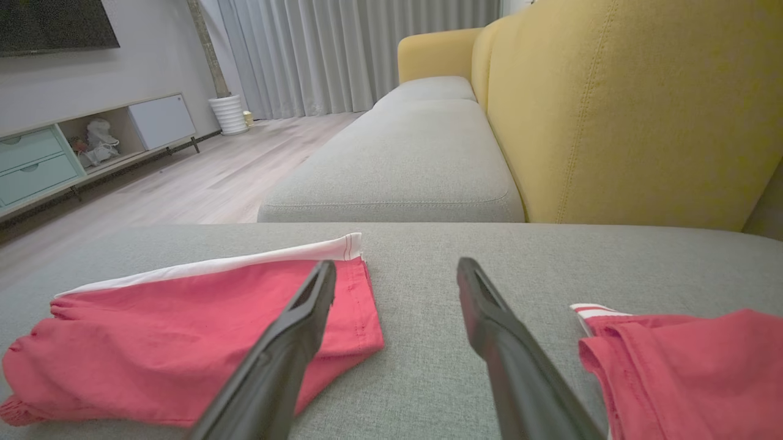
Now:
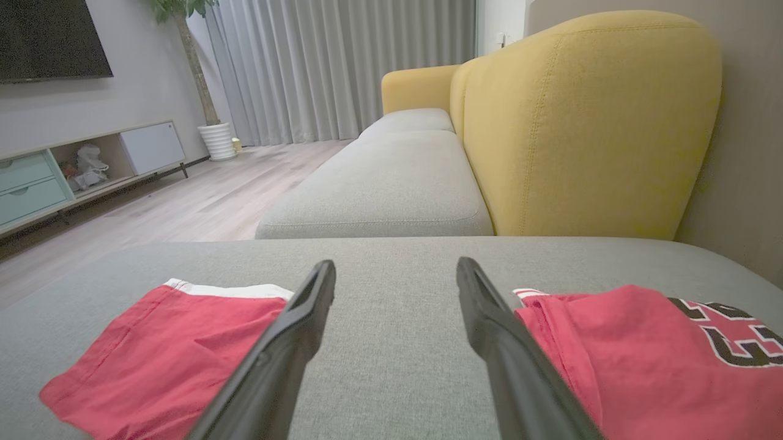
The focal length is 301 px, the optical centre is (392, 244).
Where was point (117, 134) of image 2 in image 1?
[126, 108]
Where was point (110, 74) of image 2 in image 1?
[117, 45]
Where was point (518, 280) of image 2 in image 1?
[571, 286]
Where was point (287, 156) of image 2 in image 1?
[299, 129]
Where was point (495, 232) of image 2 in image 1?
[527, 217]
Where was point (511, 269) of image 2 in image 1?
[559, 269]
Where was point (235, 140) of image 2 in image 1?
[246, 113]
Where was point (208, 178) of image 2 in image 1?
[219, 153]
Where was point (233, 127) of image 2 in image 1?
[245, 99]
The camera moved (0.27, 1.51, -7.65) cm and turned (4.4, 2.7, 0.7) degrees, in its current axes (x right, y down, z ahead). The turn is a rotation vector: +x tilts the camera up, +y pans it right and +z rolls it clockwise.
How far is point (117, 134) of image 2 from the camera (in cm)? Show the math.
In image 1: (126, 108)
Lens distortion: too large to triangulate
Estimated depth ≈ 207.6 cm
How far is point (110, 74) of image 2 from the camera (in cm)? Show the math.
In image 1: (117, 45)
Lens distortion: too large to triangulate
Estimated depth ≈ 224.4 cm
